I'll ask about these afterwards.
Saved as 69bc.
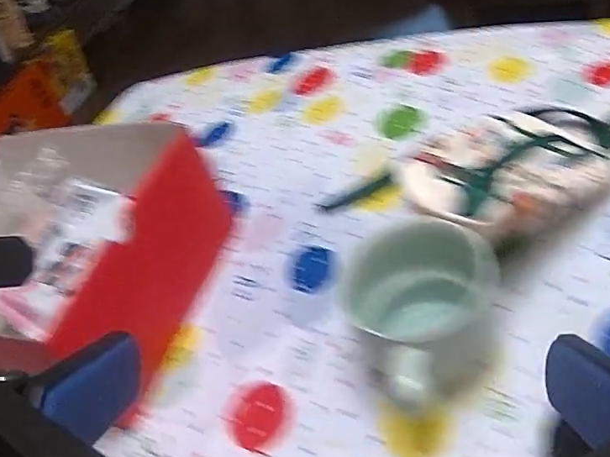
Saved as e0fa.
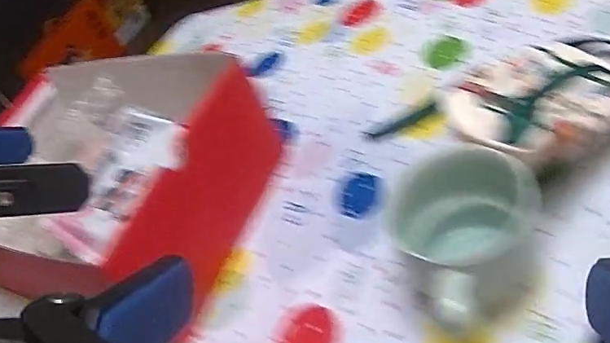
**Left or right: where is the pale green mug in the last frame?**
Right.

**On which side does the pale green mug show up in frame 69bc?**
Right.

